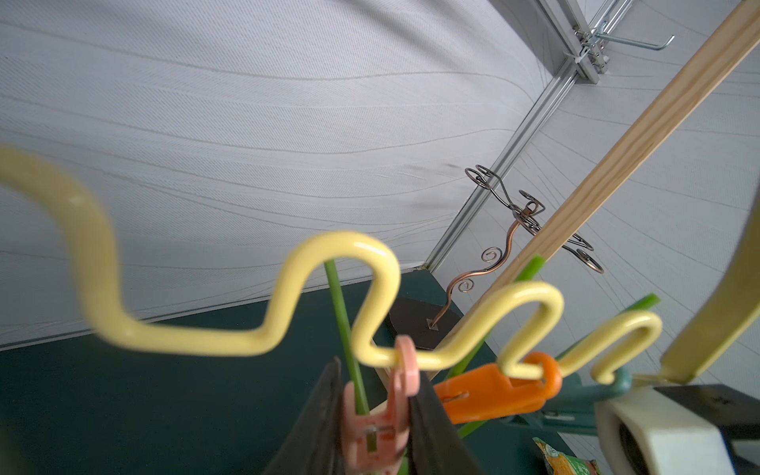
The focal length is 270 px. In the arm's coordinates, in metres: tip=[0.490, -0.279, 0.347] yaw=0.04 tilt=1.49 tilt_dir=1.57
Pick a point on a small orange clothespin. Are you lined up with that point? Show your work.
Small orange clothespin: pixel (389, 424)
Going straight down, the gripper lands at: (376, 380)
Error right in the picture ≈ 0.002 m
Error up in the picture ≈ -0.014 m
Picture right, in the arm's axes = (cos(yaw), sin(yaw)) = (cos(0.04), sin(0.04)) = (0.999, 0.040)
Picture up, in the arm's axes = (-sin(yaw), cos(yaw)) = (-0.040, 0.999)
Move = error right · picture right + error up · picture up = 0.002 · (0.999, 0.040) + (-0.014) · (-0.040, 0.999) = (0.003, -0.014) m
New position = tip + move = (0.490, -0.279) + (0.003, -0.014) = (0.493, -0.293) m
Distance to move = √(0.003² + (-0.014)²) = 0.014 m
Lined up (within 0.02 m)? 0.014 < 0.02, so yes
